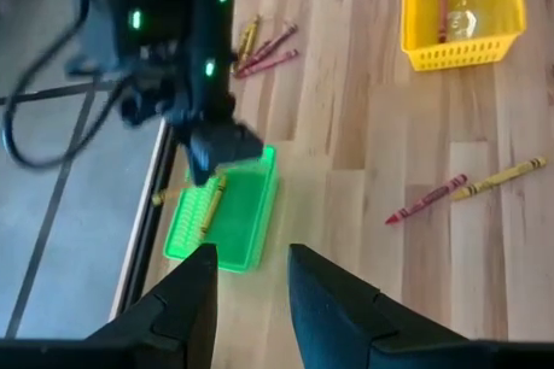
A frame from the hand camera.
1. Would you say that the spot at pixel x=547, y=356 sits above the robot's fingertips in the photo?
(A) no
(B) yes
A
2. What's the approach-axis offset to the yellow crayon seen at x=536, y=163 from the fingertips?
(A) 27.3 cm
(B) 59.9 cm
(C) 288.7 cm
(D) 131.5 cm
A
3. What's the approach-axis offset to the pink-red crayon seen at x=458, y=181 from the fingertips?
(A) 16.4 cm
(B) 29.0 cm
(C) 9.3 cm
B
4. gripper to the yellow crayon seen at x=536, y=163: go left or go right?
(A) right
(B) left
A
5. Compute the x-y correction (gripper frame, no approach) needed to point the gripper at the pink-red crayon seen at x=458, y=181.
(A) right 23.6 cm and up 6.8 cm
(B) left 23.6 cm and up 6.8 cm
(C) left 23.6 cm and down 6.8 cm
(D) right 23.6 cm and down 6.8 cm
D
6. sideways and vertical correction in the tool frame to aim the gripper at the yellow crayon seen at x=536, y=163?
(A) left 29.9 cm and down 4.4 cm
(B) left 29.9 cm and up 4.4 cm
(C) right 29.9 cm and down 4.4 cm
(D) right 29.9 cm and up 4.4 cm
C
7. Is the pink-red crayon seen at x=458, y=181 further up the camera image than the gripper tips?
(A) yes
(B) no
A
